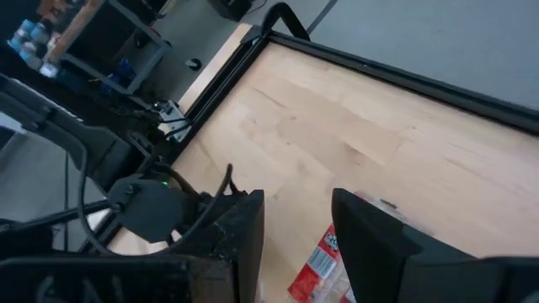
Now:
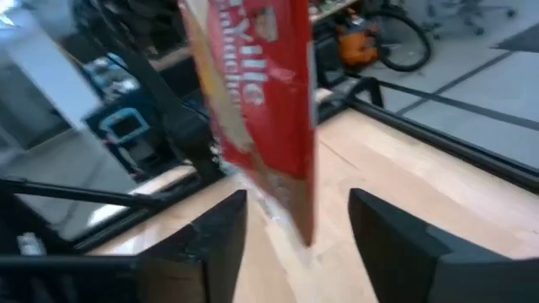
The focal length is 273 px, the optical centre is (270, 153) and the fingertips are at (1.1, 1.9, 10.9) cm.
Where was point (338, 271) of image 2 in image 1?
[290, 204]
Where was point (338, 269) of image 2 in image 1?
[291, 203]
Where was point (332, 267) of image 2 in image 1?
[287, 202]
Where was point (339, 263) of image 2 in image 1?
[291, 198]
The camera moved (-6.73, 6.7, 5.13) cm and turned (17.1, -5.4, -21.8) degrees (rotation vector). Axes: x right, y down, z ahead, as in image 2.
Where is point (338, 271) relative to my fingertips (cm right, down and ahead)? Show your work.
Same point in image 1: (290, 204)
Lens distortion: small
With the camera's turn undone = (290, 204) rotated by (-17.1, 5.4, 21.8) degrees = (280, 305)
Shift in x = 280 − 338 = -58 px
Pixels from centre = 280 − 270 = 10 px
Depth = (focal length × move right − pixels from centre × move ahead) ÷ shift = (273 × (-6.73) − 10 × 5.13) ÷ (-58) = (-1837.29 − 51.3) ÷ (-58) = -1888.59 ÷ (-58) = 32.6 cm
Right of the camera = (x − centre x) × depth ÷ focal length = (338 − 270) × 32.6 ÷ 273 = 8.1 cm
Down from the camera = (y − centre y) × depth ÷ focal length = (271 − 153) × 32.6 ÷ 273 = 14.1 cm
Offset = (right, down, depth) − fingertips = (8.1, 14.1, 32.6) − (1.1, 1.9, 10.9) = (7.0, 12.2, 21.7) cm
Between the fingers? no
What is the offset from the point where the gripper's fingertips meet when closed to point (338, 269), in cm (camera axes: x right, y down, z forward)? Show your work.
Same point in image 1: (291, 203)
Lens distortion: small
With the camera's turn undone = (291, 203) rotated by (-17.1, 5.4, 21.8) degrees = (281, 304)
Shift in x = 281 − 338 = -57 px
Pixels from centre = 281 − 270 = 11 px
Depth = (focal length × move right − pixels from centre × move ahead) ÷ shift = (273 × (-6.73) − 11 × 5.13) ÷ (-57) = (-1837.29 − 56.43) ÷ (-57) = -1893.72 ÷ (-57) = 33.2 cm
Right of the camera ≈ 8.5 cm
Down from the camera ≈ 14.3 cm
Offset = (right, down, depth) − fingertips = (8.5, 14.3, 33.2) − (1.1, 1.9, 10.9) = (7.4, 12.4, 22.3) cm
Between the fingers? no
